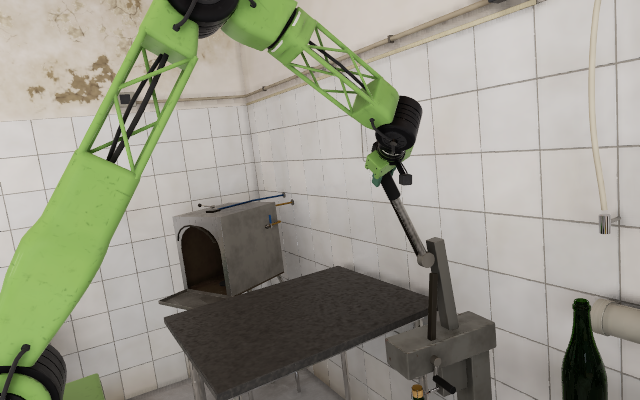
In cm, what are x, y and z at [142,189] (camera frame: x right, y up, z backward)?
(-116.6, 6.9, -279.7)

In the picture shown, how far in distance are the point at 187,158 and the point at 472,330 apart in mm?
2271

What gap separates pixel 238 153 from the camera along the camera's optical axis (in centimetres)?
307.4

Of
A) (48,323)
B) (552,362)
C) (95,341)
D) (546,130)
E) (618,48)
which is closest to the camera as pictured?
(48,323)

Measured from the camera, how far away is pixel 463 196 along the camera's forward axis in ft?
5.051

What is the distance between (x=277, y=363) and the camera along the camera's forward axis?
1342mm

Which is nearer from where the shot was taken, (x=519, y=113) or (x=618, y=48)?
(x=618, y=48)

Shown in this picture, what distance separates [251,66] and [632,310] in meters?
2.527

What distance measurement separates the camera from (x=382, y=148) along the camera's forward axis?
949mm

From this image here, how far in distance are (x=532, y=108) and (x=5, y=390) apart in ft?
4.476

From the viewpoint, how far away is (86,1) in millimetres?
2581

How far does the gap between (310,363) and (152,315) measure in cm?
189.3

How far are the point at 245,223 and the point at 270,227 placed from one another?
160mm

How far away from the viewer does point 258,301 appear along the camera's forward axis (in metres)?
1.903

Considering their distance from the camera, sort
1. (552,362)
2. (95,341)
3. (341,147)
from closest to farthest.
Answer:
1. (552,362)
2. (341,147)
3. (95,341)

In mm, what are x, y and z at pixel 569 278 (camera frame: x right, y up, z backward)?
(736, -232, -1256)

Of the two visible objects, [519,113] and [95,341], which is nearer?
[519,113]

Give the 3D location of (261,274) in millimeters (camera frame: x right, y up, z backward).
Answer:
(-338, -430, -2456)

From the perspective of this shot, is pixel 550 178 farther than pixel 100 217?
Yes

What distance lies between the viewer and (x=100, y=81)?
264.4 cm

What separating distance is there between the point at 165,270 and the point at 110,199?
2435 millimetres

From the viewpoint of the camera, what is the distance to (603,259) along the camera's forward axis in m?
1.165

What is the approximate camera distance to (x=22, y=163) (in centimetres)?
248.9
